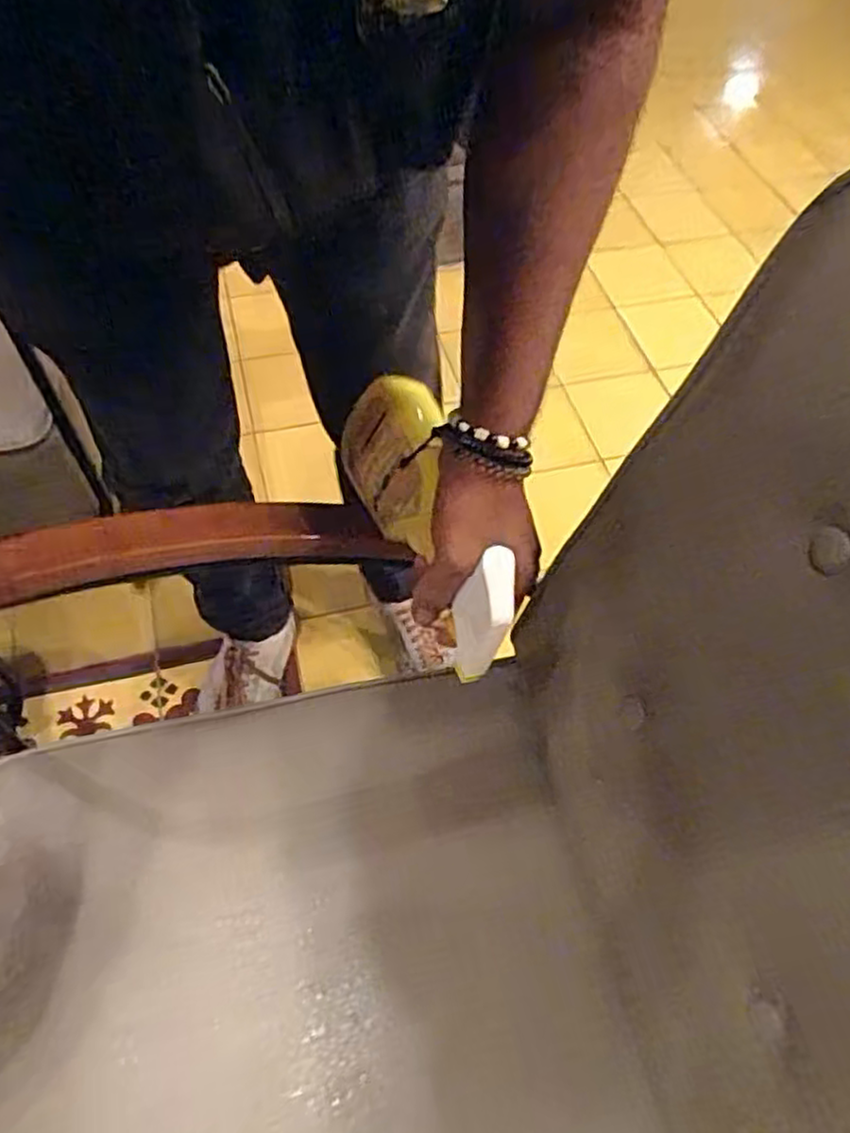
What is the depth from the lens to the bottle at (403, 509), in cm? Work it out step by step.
Edges: (366, 389), (498, 654)
Physical span across the line of sight ≈ 21.0 cm
Span in the image = √((498 - 366)² + (654 - 389)²) = 296 px
Focal length ≈ 720 px
Distance = focal length × physical span / span in the image = 720 × 21.0 / 296 = 51.1 cm
